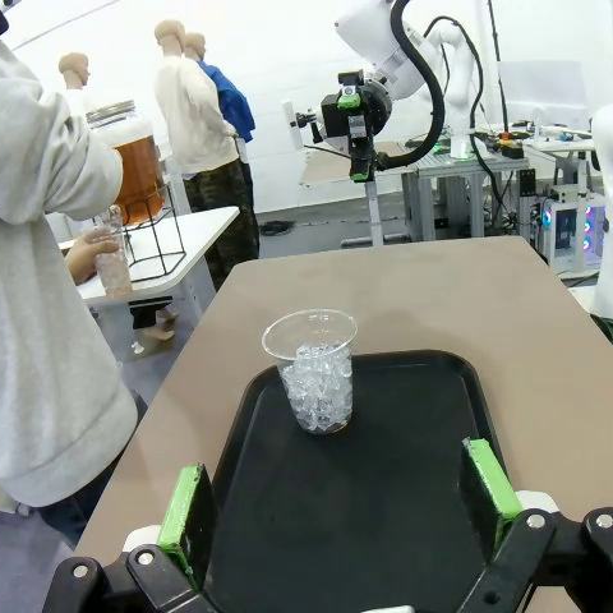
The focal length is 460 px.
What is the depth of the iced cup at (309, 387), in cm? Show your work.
Physical size ≈ 12.5 cm
Endpoints: (309, 309), (309, 431)
Size in pixels = 431 − 309 = 122 px
Distance = focal length × physical size ÷ size in pixels = 460 × 12.5 ÷ 122 = 47.1 cm
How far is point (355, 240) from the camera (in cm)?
339.2
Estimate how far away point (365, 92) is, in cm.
55.2
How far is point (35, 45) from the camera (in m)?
3.055
